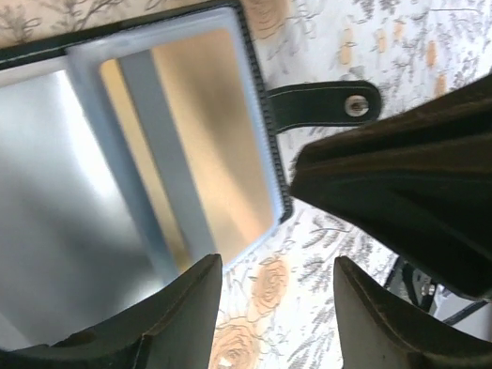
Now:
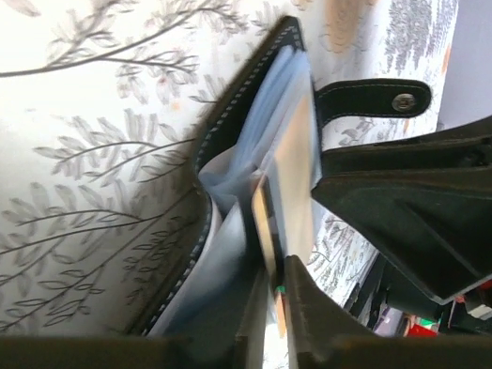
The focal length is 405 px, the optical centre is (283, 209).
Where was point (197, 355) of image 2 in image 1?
on the gripper
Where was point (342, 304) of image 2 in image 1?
[390, 265]
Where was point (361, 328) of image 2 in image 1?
on the gripper
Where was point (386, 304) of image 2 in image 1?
hidden
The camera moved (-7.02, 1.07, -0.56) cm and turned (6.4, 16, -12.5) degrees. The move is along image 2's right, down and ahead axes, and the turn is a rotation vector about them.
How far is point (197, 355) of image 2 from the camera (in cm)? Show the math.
In image 1: it moves with the camera, so can't triangulate
Depth by eye ≈ 4.1 cm
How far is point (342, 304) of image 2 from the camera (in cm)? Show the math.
In image 1: (390, 265)
Lens distortion: small
Corrected for the turn = (390, 265) rotated by (-6.4, -16, 12.5) degrees = (257, 319)
Parallax in x = 257 - 342 = -85 px
Pixels from centre = 257 - 283 = -26 px
Depth = (focal length · move right - pixels from centre · move ahead) / parallax = (405 · (-7.02) - (-26) · (-0.56)) / (-85) = (-2843.1 - 14.56) / (-85) = -2857.66 / (-85) = 33.6 cm
